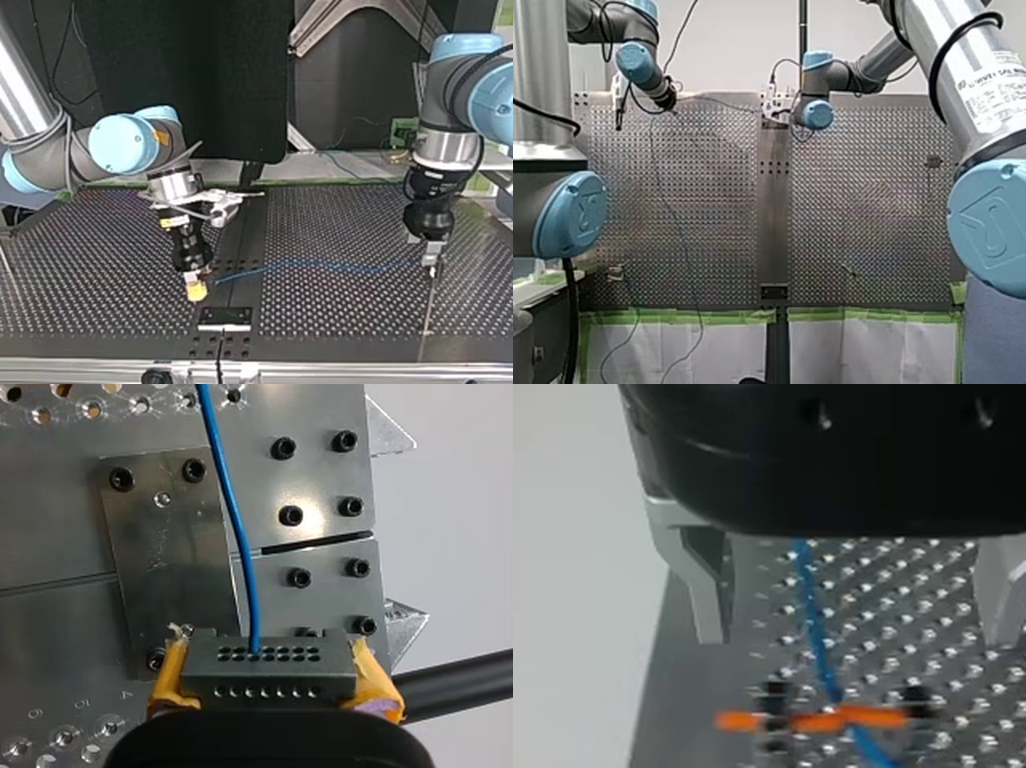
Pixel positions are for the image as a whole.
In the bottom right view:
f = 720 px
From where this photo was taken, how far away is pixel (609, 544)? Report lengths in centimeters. 42.4 cm
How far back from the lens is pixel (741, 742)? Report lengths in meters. 0.310 m
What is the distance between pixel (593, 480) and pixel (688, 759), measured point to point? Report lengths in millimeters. 230 mm
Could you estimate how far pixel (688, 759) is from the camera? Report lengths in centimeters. 30.4 cm
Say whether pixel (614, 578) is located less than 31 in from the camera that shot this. yes
